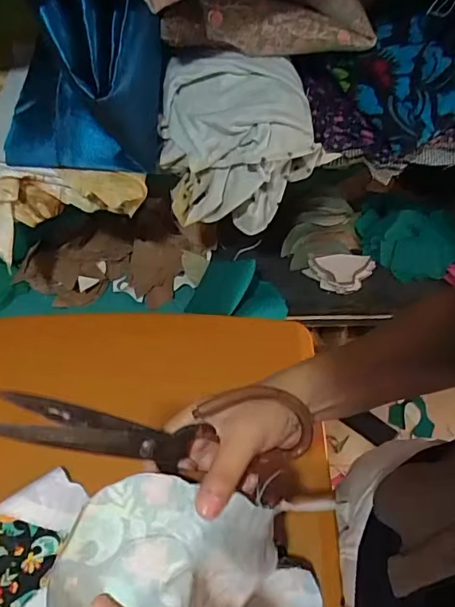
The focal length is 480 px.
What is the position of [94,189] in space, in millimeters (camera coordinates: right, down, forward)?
(-159, -137, 582)

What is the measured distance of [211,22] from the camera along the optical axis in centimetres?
53.6

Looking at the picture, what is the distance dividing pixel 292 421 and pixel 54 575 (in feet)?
0.528

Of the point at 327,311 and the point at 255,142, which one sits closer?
the point at 255,142

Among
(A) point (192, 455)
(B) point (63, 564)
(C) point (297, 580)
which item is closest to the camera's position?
(B) point (63, 564)

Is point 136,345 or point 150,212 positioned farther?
point 150,212

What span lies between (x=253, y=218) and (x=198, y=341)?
6.91 inches

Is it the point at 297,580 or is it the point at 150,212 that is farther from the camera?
the point at 150,212

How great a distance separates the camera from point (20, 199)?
24.70 inches

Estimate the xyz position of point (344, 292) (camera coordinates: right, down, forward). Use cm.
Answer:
(19.0, -1.8, 78.3)

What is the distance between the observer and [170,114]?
58.1 cm

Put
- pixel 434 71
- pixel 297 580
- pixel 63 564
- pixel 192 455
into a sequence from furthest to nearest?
pixel 434 71 > pixel 297 580 > pixel 192 455 > pixel 63 564

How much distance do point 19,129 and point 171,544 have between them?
0.497 metres

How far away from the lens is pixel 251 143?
55.3cm

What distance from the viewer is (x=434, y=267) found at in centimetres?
80.5

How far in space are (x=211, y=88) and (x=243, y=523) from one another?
46.1cm

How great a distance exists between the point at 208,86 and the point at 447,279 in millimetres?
499

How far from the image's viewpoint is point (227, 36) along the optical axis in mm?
550

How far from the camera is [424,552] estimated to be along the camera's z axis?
0.295 metres

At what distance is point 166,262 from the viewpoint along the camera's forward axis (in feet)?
2.712

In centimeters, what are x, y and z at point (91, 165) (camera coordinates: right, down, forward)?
(-16.3, -16.4, 57.8)

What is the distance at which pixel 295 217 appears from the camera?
81.4cm

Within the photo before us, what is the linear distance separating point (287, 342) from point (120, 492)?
0.402 metres
